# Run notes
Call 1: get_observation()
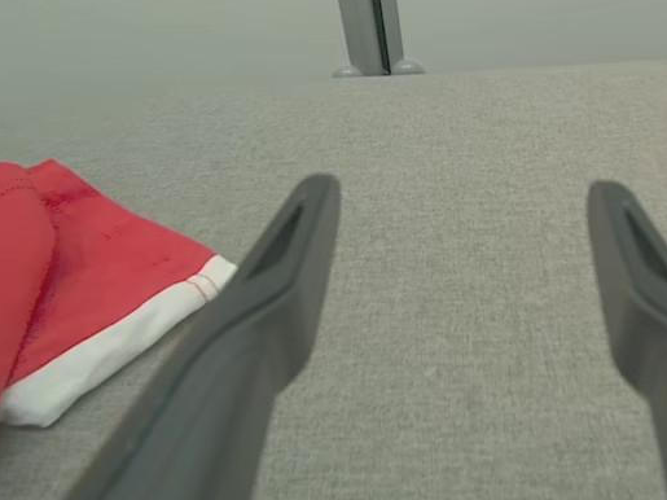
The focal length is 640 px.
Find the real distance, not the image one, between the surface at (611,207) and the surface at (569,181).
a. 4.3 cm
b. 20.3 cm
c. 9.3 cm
b

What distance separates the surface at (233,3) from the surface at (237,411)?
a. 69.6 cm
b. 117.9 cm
a

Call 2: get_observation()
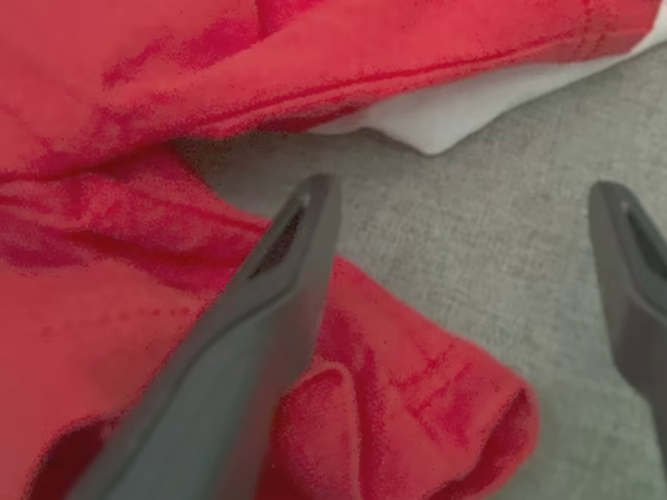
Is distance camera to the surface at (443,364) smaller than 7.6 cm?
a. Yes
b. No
b

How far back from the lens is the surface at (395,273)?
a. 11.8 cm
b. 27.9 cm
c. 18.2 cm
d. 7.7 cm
a

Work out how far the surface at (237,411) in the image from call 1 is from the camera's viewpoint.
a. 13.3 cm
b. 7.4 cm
b

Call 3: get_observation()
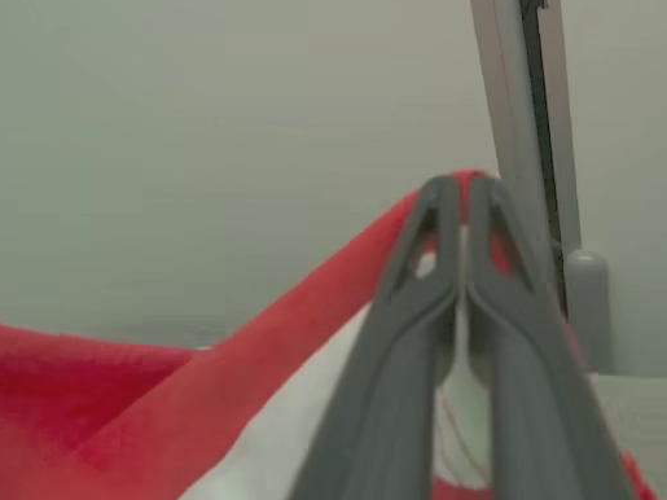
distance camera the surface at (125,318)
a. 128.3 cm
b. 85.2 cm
b

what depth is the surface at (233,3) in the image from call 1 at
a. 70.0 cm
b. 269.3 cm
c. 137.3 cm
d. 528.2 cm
a

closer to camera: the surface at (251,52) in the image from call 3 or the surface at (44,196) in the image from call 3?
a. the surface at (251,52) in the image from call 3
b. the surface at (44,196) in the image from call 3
a

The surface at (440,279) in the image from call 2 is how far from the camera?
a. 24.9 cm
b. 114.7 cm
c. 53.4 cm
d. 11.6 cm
d

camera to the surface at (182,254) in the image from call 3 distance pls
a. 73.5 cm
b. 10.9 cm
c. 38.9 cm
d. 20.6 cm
a

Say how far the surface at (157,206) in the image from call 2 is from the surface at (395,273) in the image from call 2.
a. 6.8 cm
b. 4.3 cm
b

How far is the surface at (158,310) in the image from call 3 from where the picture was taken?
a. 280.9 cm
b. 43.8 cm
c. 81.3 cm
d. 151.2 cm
c

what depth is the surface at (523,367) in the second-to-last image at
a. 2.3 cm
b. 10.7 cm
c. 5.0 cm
b

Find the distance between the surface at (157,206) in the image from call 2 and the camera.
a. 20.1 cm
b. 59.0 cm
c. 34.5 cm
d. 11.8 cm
d

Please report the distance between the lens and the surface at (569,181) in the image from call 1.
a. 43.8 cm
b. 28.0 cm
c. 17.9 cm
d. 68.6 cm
b

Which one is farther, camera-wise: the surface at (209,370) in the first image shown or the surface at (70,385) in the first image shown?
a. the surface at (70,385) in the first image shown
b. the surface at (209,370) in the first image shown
a

